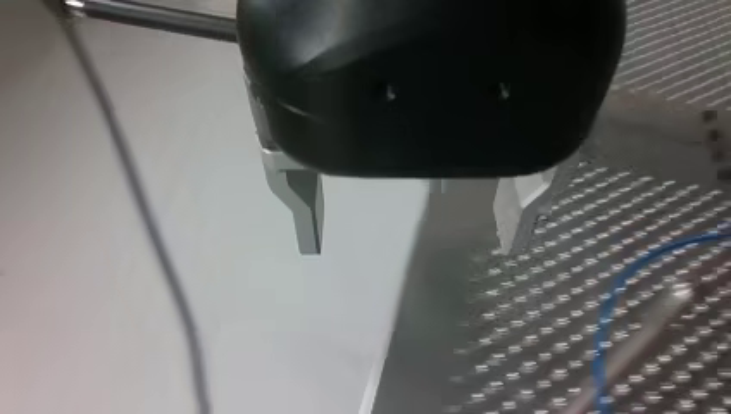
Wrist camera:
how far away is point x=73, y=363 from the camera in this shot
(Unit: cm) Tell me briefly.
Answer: Point x=73, y=363 lies at roughly 33.1 cm from the camera.
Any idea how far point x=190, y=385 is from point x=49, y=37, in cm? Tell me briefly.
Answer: Straight-line distance, point x=190, y=385 to point x=49, y=37: 45.9 cm.
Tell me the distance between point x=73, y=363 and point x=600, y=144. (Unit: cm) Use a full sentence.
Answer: Point x=600, y=144 lies at a distance from point x=73, y=363 of about 46.8 cm.
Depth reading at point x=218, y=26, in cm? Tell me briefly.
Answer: The depth at point x=218, y=26 is 62.4 cm.
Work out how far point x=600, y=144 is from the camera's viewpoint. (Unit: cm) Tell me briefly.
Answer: The camera is separated from point x=600, y=144 by 49.9 cm.
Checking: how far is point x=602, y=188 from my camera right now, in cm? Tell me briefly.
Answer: The z-distance from the camera to point x=602, y=188 is 45.9 cm.
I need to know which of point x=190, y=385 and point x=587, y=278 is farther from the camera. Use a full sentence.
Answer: Between point x=190, y=385 and point x=587, y=278, the one lying at greater depth is point x=587, y=278.
